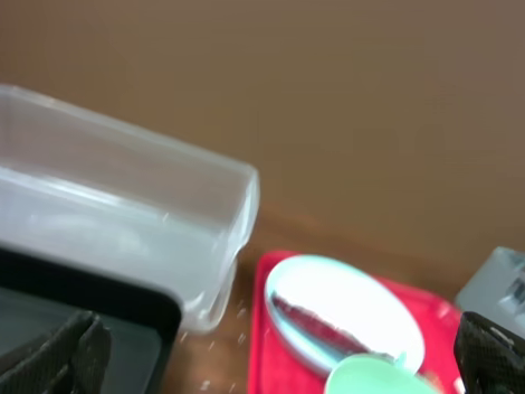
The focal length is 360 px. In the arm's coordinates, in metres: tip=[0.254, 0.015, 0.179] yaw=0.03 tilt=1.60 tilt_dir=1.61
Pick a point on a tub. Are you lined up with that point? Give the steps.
Tub: pixel (92, 213)
Going straight down, the gripper lands: below the picture
Offset right in the picture ≈ -0.171 m
Offset up in the picture ≈ 0.314 m
Picture right, in the arm's axes = (cos(yaw), sin(yaw)) = (cos(0.03), sin(0.03)) = (1.000, 0.030)
Picture up, in the arm's axes = (-sin(yaw), cos(yaw)) = (-0.030, 1.000)
Move = offset right * picture right + offset up * picture up = -0.171 * (1.000, 0.030) + 0.314 * (-0.030, 1.000) = (-0.180, 0.309) m
New position = tip + move = (0.254, 0.015) + (-0.180, 0.309) = (0.074, 0.324) m
Distance to move = sqrt((-0.180)^2 + 0.309^2) = 0.358 m
Lined up (within 0.02 m)? 0.358 >= 0.02, so no
